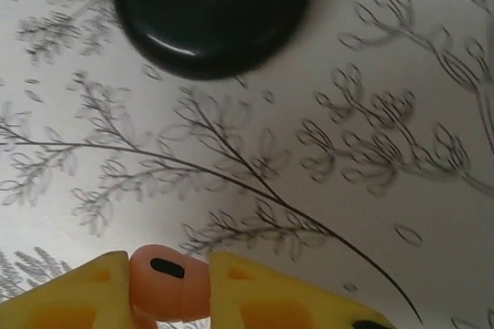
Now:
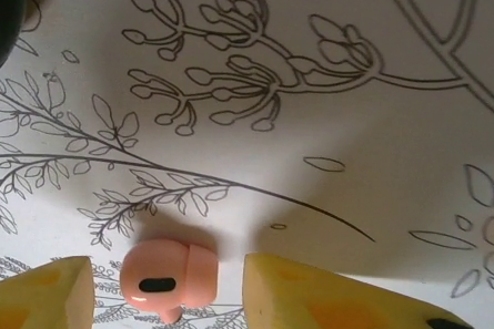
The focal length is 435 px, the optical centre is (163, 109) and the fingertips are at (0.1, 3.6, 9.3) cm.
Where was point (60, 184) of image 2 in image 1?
[185, 195]
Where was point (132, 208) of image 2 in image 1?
[234, 236]
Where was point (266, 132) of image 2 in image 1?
[377, 196]
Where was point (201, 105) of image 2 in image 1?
[341, 161]
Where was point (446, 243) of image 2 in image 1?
out of view
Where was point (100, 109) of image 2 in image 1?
[265, 140]
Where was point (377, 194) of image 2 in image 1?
[437, 274]
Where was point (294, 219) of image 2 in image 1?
[366, 283]
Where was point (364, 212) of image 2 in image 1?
[423, 289]
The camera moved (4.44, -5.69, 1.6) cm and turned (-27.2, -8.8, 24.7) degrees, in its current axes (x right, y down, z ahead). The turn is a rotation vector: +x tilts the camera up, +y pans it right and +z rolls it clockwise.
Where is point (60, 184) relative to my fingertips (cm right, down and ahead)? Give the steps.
Same point in image 1: (185, 195)
Lens distortion: small
Without the rotation = (185, 195) rotated by (27.2, 8.8, -24.7) degrees = (244, -44)
Parallax in y = -44 - 184 = -228 px
Pixels from centre = -44 - 109 = -153 px
Depth = (focal length * move down - pixels from centre * move ahead) / parallax = (435 * (-5.69) - (-153) * 1.6) / (-228) = (-2475.15 - (-244.8)) / (-228) = -2230.35 / (-228) = 9.8 cm
Right of the camera = (x - centre x) * depth / focal length = (60 - 163) * 9.8 / 435 = -2.3 cm
Down from the camera = (y - centre y) * depth / focal length = (184 - 109) * 9.8 / 435 = 1.7 cm
Offset = (right, down, depth) - fingertips = (-2.3, 1.7, 9.8) - (0.1, 3.6, 9.3) = (-2.4, -1.9, 0.5) cm
Is that point where the fingertips would close? maybe
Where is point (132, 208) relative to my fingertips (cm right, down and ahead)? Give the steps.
Same point in image 1: (234, 236)
Lens distortion: small
Without the rotation = (234, 236) rotated by (27.2, 8.8, -24.7) degrees = (307, -26)
Parallax in y = -26 - 208 = -234 px
Pixels from centre = -26 - 109 = -135 px
Depth = (focal length * move down - pixels from centre * move ahead) / parallax = (435 * (-5.69) - (-135) * 1.6) / (-234) = (-2475.15 - (-216)) / (-234) = -2259.15 / (-234) = 9.7 cm
Right of the camera = (x - centre x) * depth / focal length = (132 - 163) * 9.7 / 435 = -0.7 cm
Down from the camera = (y - centre y) * depth / focal length = (208 - 109) * 9.7 / 435 = 2.2 cm
Offset = (right, down, depth) - fingertips = (-0.7, 2.2, 9.7) - (0.1, 3.6, 9.3) = (-0.8, -1.4, 0.4) cm
Is that point where the fingertips would close? maybe
